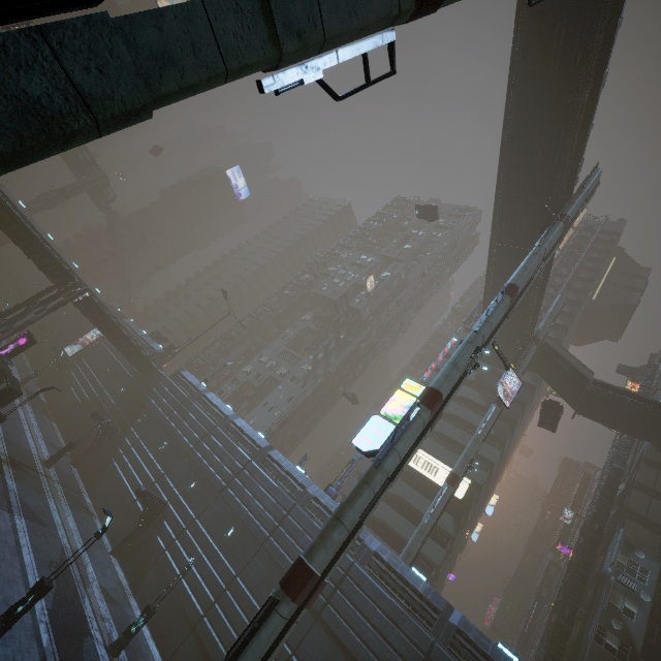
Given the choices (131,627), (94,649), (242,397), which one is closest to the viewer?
(94,649)

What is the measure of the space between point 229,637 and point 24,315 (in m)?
31.8

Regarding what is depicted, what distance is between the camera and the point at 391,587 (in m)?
21.4

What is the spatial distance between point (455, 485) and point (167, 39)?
31201 mm

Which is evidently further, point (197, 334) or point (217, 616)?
point (197, 334)

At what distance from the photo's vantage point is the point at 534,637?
3912 centimetres

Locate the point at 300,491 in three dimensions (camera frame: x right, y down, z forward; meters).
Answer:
(-2.52, 13.29, 27.36)

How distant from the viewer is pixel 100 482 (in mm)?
31672

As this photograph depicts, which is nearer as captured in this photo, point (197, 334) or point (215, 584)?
point (215, 584)

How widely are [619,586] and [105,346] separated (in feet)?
205

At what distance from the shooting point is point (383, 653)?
18953 mm

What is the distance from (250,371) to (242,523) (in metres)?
33.7

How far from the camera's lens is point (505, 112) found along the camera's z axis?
26.2m

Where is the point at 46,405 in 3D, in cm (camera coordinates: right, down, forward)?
(-3533, 933, 4119)

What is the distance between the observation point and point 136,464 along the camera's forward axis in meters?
32.0

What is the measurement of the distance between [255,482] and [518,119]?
35790mm

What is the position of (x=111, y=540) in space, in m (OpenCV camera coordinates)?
(-18.21, 17.44, 27.42)

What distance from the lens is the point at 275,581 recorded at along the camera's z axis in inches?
896

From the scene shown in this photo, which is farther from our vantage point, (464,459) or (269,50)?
(464,459)

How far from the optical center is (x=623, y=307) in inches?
2093

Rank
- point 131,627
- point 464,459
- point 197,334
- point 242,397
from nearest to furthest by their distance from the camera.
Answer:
point 131,627 < point 464,459 < point 242,397 < point 197,334

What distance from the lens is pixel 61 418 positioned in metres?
39.3

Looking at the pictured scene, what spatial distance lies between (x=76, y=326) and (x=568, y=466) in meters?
96.1
